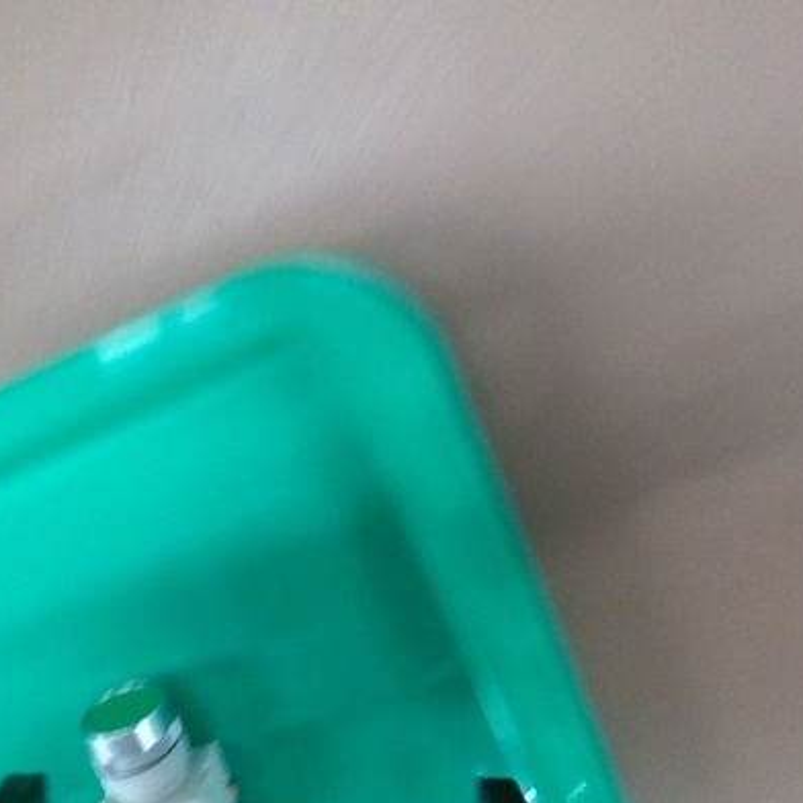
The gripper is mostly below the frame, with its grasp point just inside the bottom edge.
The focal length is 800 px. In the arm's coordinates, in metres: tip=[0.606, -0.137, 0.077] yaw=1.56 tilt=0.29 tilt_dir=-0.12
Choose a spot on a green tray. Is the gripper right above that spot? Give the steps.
Green tray: at (240, 502)
Where the gripper would land: (287, 605)
Gap right in the image ≈ -0.012 m
Gap up in the image ≈ 0.034 m
Image right, in the arm's axes = (cos(yaw), sin(yaw)) = (cos(1.56), sin(1.56)) = (0.011, 1.000)
Image up, in the arm's axes = (-sin(yaw), cos(yaw)) = (-1.000, 0.011)
Move = gap right · image right + gap up · image up = -0.012 · (0.011, 1.000) + 0.034 · (-1.000, 0.011) = (-0.034, -0.012) m
Target = tip + move = (0.606, -0.137) + (-0.034, -0.012) = (0.572, -0.149) m
Length of the move = √((-0.034)² + (-0.012)²) = 0.036 m
Lined up (within 0.02 m)? 0.036 ≥ 0.02, so no
